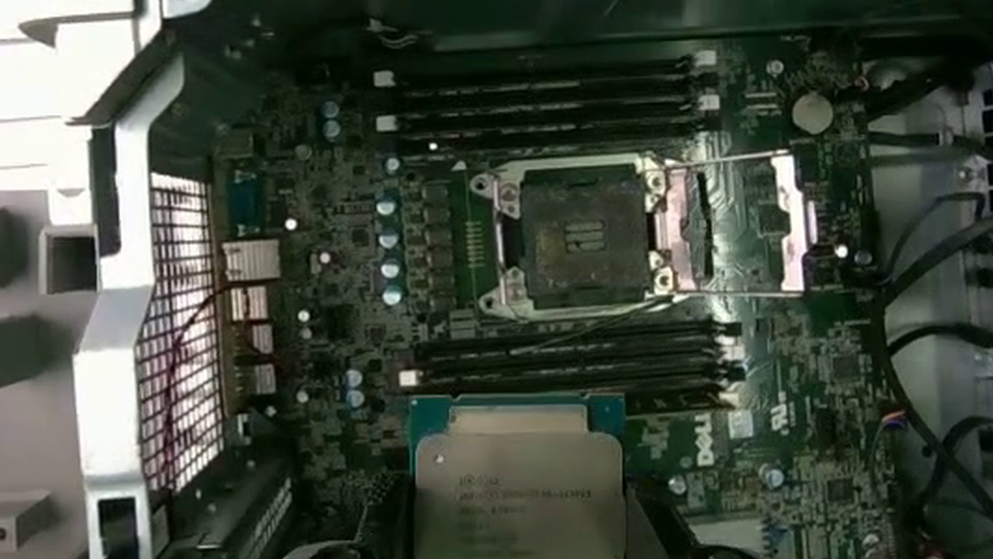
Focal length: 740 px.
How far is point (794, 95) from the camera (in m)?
0.355
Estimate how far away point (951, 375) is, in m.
0.368
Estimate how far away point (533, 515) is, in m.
0.149
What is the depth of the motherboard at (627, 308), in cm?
34.4
